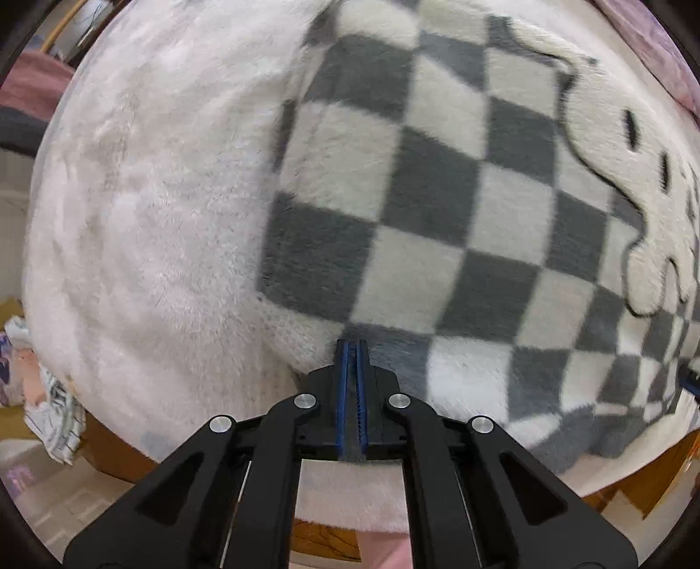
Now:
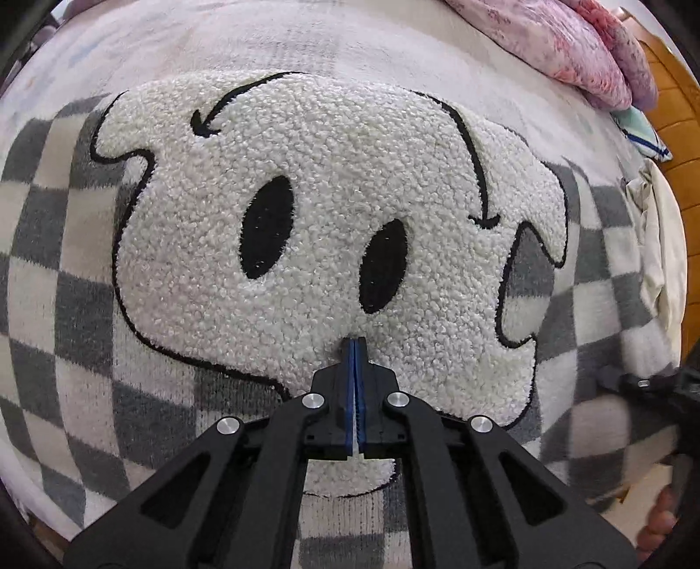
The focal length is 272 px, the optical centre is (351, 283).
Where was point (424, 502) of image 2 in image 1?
on the gripper
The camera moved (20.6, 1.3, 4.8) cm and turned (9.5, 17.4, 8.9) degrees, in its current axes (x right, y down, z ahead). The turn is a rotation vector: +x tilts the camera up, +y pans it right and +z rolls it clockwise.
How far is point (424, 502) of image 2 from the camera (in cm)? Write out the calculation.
Same point in image 1: it moves with the camera, so can't triangulate
Estimated depth ≈ 4.2 cm
